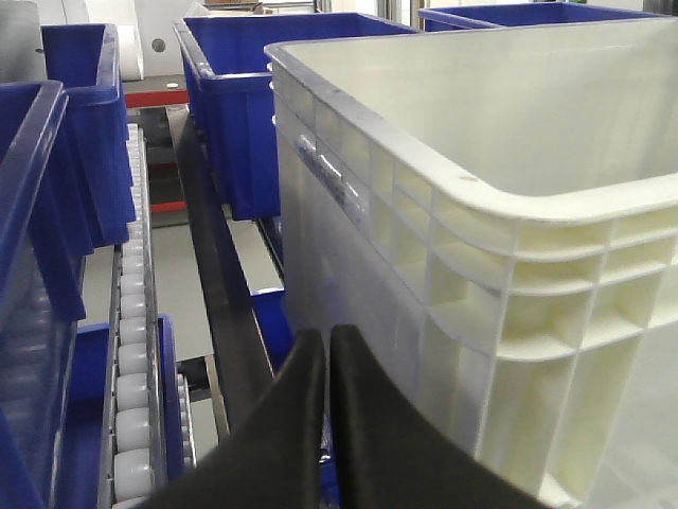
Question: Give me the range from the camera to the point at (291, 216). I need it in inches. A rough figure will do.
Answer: approx. 15 in

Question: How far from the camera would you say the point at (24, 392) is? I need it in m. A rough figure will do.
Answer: approx. 0.28 m

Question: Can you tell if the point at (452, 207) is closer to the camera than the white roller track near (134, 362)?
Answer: yep

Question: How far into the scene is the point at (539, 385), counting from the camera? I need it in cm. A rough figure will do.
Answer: approx. 17 cm

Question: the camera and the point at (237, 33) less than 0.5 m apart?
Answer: nope

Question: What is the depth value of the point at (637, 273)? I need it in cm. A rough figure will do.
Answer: approx. 15 cm

